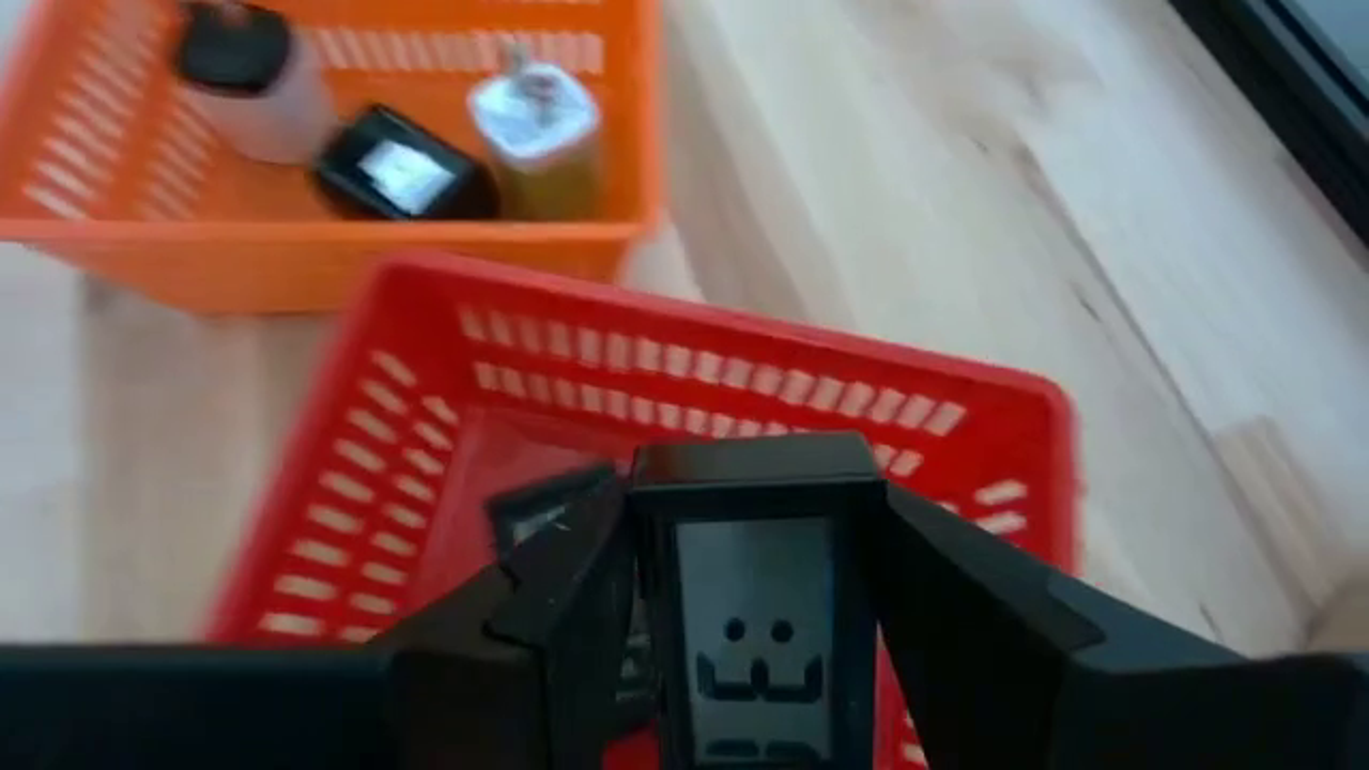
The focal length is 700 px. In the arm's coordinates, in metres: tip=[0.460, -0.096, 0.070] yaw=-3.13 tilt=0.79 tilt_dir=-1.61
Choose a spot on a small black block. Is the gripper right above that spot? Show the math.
Small black block: at (754, 589)
Going straight down, the gripper lands at: (752, 507)
Offset right in the image ≈ -0.002 m
Offset up in the image ≈ -0.014 m
Image right, in the arm's axes = (cos(yaw), sin(yaw)) = (cos(-3.13), sin(-3.13)) = (-1.000, -0.012)
Image up, in the arm's axes = (-sin(yaw), cos(yaw)) = (0.012, -1.000)
Move = offset right · image right + offset up · image up = -0.002 · (-1.000, -0.012) + (-0.014) · (0.012, -1.000) = (0.002, 0.014) m
Goal = tip + move = (0.460, -0.096) + (0.002, 0.014) = (0.462, -0.082) m
Length of the move = √(0.002² + 0.014²) = 0.014 m
Lined up (within 0.02 m)? 0.014 < 0.02, so yes
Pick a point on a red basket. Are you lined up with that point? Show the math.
Red basket: at (644, 407)
Going straight down, the gripper lands at: (752, 507)
Offset right in the image ≈ -0.019 m
Offset up in the image ≈ 0.043 m
Image right, in the arm's axes = (cos(yaw), sin(yaw)) = (cos(-3.13), sin(-3.13)) = (-1.000, -0.012)
Image up, in the arm's axes = (-sin(yaw), cos(yaw)) = (0.012, -1.000)
Move = offset right · image right + offset up · image up = -0.019 · (-1.000, -0.012) + 0.043 · (0.012, -1.000) = (0.020, -0.043) m
Goal = tip + move = (0.460, -0.096) + (0.020, -0.043) = (0.480, -0.139) m
Length of the move = √(0.020² + (-0.043)²) = 0.047 m
Lined up (within 0.02 m)? 0.047 ≥ 0.02, so no
